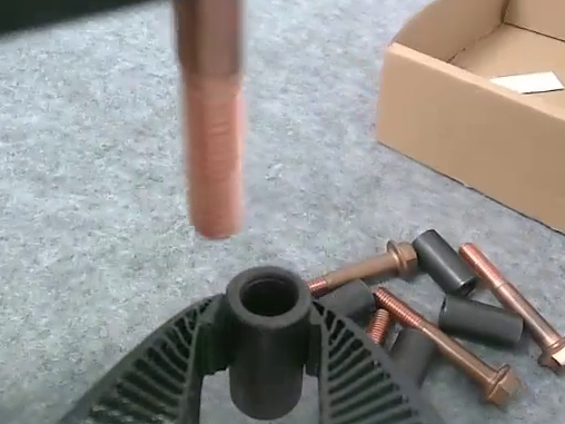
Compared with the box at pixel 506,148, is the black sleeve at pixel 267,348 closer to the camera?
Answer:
yes
